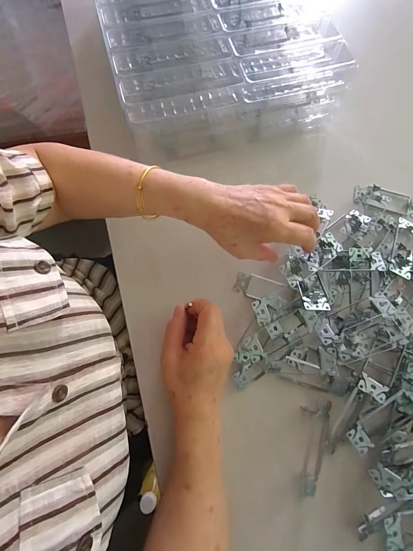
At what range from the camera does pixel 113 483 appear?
0.253 metres

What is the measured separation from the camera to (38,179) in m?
0.307

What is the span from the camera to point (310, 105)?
16.64 inches

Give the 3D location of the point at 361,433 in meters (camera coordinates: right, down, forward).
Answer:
(0.187, 0.188, 0.331)

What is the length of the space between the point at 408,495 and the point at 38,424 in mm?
387

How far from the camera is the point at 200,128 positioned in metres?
0.408

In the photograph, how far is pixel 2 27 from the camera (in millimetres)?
700

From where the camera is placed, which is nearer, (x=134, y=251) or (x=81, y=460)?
(x=81, y=460)

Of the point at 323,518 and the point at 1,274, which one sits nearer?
the point at 1,274

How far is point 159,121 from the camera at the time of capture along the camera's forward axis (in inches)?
14.93

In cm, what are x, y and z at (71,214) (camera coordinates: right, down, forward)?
(-18.2, -8.5, 38.1)

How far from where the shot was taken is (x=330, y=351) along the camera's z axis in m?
0.350

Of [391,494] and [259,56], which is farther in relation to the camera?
[259,56]

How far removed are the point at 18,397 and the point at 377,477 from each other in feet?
1.269

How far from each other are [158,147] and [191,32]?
197 millimetres

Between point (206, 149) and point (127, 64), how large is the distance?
0.553 ft

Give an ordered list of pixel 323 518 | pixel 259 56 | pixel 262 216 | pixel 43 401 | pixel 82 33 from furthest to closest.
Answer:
pixel 82 33
pixel 259 56
pixel 323 518
pixel 262 216
pixel 43 401

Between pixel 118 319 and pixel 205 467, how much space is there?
0.223 m

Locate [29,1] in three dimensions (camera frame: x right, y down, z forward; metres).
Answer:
(-0.476, -0.743, 0.728)

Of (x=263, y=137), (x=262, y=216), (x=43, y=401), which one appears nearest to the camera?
(x=43, y=401)

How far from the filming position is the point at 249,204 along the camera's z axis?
0.981 ft

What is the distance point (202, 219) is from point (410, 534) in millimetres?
430

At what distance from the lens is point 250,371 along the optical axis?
375mm
